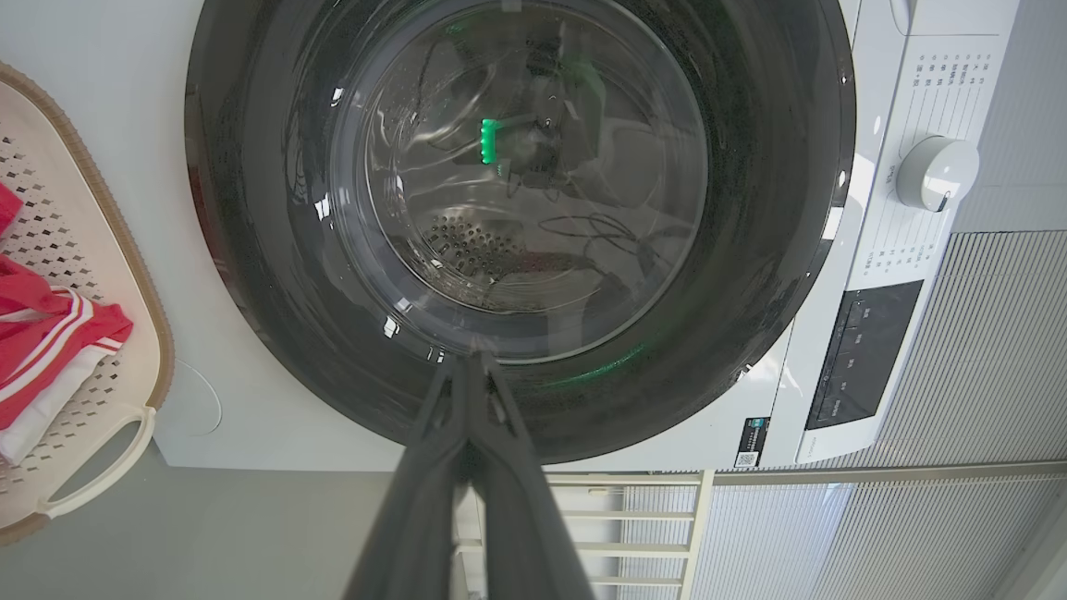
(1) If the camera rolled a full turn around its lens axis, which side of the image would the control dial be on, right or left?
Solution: Right.
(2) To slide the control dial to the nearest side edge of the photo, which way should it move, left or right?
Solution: Right.
